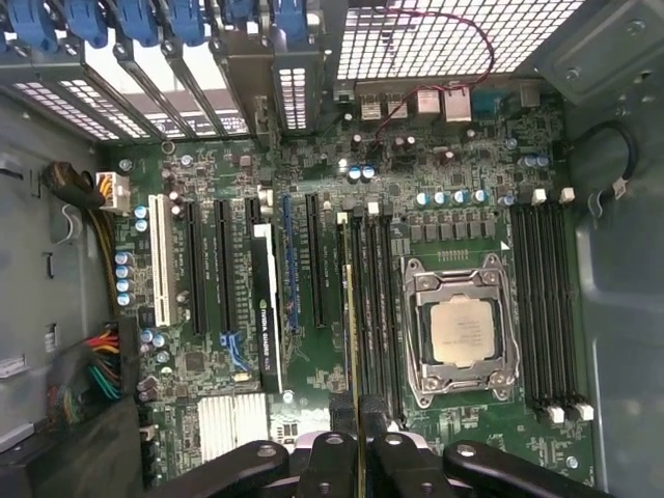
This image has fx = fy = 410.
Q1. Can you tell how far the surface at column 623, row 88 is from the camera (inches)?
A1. It's roughly 8.8 inches from the lens.

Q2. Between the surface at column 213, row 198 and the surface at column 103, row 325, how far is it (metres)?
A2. Around 0.108 metres, point to point.

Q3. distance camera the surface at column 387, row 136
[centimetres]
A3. It's roughly 28.6 centimetres from the lens.

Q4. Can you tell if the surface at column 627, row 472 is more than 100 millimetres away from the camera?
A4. yes

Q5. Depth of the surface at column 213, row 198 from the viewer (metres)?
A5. Looks like 0.282 metres.

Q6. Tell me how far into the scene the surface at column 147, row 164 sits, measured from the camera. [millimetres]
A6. I'd estimate 280 millimetres.

